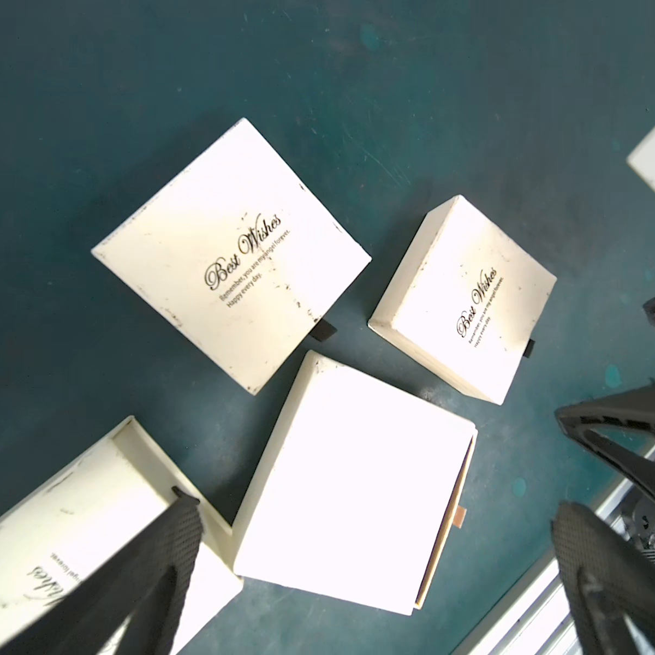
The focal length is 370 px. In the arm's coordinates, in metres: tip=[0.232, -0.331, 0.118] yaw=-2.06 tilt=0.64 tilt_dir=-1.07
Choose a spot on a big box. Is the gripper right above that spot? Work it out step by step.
Big box: pixel (358, 483)
Where the gripper would land: (321, 451)
Error right in the image ≈ 0.016 m
Error up in the image ≈ -0.014 m
Image right, in the arm's axes = (cos(yaw), sin(yaw)) = (cos(-2.06), sin(-2.06)) = (-0.470, -0.883)
Image up, in the arm's axes = (-sin(yaw), cos(yaw)) = (0.883, -0.470)
Move = error right * image right + error up * image up = 0.016 * (-0.470, -0.883) + (-0.014) * (0.883, -0.470) = (-0.020, -0.008) m
Target = tip + move = (0.232, -0.331) + (-0.020, -0.008) = (0.212, -0.339) m
Distance to move = sqrt((-0.020)^2 + (-0.008)^2) = 0.022 m
Lined up (within 0.02 m)? 0.022 >= 0.02, so no
